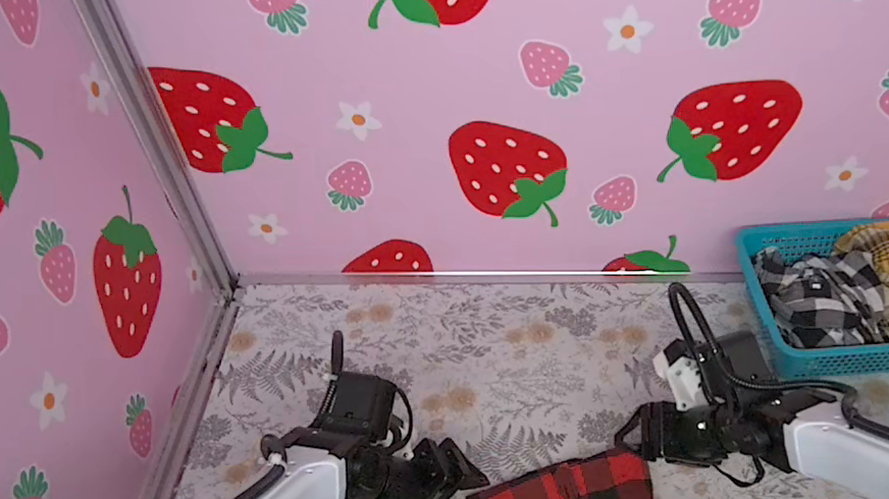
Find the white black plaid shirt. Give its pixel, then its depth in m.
(841, 285), 1.101 m
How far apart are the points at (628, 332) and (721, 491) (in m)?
0.302
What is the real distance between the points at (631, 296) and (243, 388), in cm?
61.6
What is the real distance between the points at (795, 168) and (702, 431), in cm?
51.3
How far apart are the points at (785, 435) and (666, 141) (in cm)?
55.6
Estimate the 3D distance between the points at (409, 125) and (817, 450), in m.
0.724
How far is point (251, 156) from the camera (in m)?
1.087
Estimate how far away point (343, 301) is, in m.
1.202
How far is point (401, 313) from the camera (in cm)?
119.4
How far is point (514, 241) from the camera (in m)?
1.216
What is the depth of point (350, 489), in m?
0.664
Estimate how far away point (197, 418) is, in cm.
108.0
